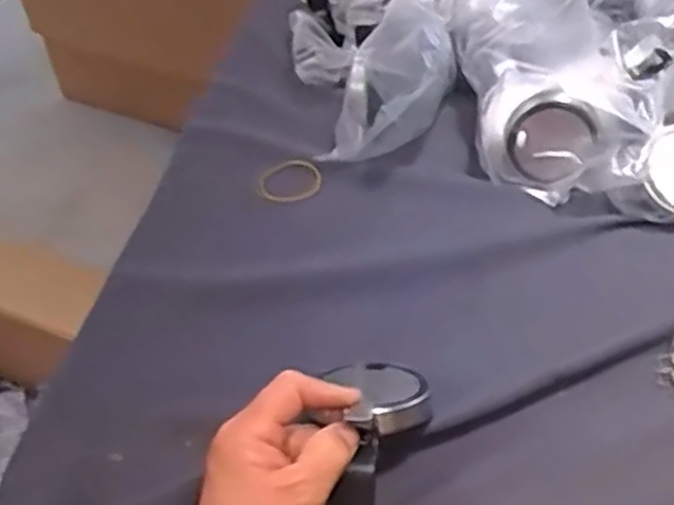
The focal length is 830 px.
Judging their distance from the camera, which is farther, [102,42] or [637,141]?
[102,42]

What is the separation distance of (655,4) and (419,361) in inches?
15.11

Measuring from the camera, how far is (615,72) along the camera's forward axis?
0.656m

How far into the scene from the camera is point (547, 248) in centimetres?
58.3

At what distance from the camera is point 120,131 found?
151.1 centimetres

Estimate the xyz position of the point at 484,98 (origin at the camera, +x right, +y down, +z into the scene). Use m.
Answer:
(0.119, -0.124, 0.664)

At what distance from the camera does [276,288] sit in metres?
0.581

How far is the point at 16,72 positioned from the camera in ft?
5.256

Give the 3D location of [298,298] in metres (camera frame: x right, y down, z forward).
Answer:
(-0.026, 0.031, 0.574)

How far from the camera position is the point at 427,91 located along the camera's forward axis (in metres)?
0.622

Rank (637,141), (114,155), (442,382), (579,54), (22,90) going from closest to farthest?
(442,382)
(637,141)
(579,54)
(114,155)
(22,90)

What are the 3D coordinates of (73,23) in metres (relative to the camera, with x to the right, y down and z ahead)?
(-0.473, -0.411, 1.505)

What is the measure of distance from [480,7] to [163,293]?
0.357m

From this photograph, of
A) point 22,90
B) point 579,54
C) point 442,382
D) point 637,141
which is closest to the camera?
point 442,382

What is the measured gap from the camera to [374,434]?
1.421 feet

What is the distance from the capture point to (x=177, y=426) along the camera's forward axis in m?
0.513

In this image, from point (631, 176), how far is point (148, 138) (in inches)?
42.32

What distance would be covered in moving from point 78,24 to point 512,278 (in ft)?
3.880

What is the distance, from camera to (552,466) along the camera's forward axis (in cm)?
46.4

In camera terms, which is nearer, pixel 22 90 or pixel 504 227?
pixel 504 227

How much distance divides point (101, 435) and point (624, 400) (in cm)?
31.7

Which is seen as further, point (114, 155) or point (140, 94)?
point (140, 94)

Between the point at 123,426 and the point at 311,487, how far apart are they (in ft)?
0.545
